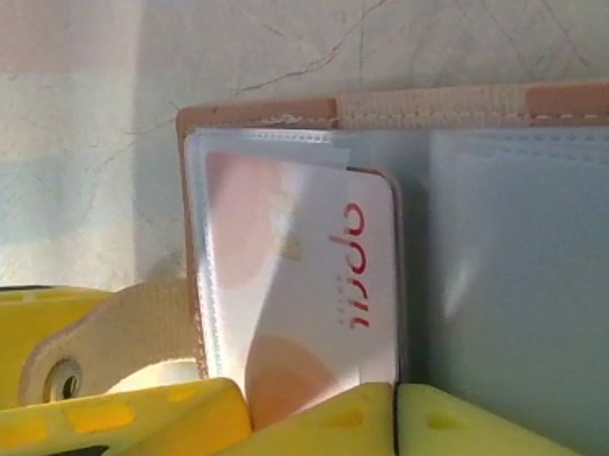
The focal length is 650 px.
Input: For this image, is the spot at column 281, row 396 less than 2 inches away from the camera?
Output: no
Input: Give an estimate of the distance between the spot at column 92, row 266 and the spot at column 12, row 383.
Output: 2.1 inches
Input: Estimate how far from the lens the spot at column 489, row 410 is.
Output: 3.6 inches
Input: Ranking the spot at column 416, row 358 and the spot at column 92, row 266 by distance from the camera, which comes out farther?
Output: the spot at column 92, row 266
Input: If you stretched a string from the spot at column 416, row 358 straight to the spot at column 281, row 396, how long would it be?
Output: 1.3 inches
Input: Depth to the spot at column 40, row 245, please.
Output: 11.3 inches
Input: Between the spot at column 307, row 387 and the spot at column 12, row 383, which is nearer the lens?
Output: the spot at column 307, row 387
